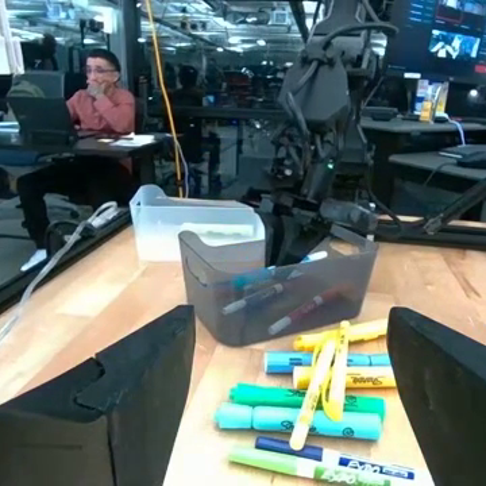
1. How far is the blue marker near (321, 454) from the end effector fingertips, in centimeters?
22.1 cm
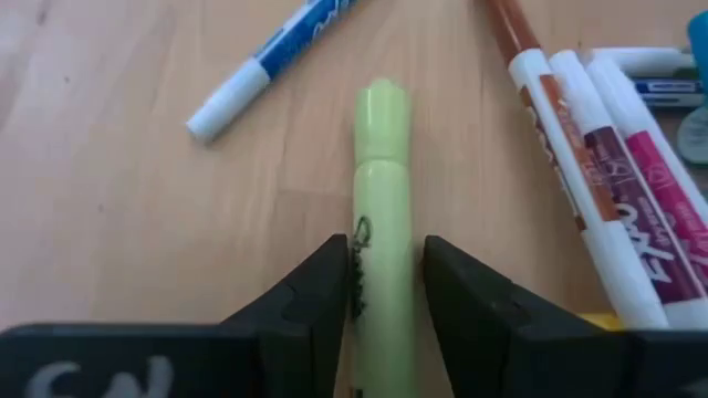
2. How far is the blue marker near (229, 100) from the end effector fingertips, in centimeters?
7.2 cm
